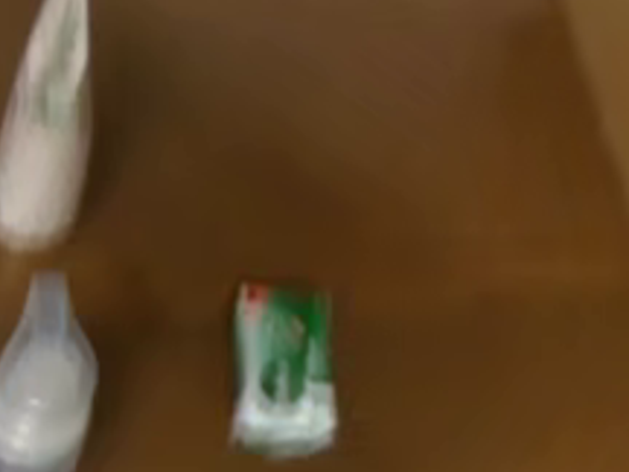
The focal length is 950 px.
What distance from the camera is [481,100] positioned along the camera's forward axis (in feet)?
2.486

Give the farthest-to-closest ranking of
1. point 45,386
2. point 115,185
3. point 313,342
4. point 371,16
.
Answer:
point 371,16 → point 115,185 → point 313,342 → point 45,386

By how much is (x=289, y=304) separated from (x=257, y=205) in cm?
9.1

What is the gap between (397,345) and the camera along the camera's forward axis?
62.1 cm

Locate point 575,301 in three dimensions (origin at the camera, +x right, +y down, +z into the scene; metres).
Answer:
(0.195, 0.049, 0.688)

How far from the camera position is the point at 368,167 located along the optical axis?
2.244 ft

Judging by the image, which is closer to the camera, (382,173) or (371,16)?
(382,173)

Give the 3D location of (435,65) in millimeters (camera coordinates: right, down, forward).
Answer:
(100, -139, 758)

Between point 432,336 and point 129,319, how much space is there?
196 mm

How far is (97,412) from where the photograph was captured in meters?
0.541

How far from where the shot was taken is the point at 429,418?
60.5cm

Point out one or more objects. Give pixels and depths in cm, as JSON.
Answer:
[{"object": "tube", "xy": [42, 100], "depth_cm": 44.0}]

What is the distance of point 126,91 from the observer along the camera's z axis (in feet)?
2.121

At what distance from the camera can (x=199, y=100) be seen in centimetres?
66.4

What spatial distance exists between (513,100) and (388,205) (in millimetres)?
174

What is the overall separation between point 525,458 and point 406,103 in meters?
0.282

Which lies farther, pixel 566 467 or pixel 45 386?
pixel 566 467

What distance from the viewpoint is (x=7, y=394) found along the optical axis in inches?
14.55
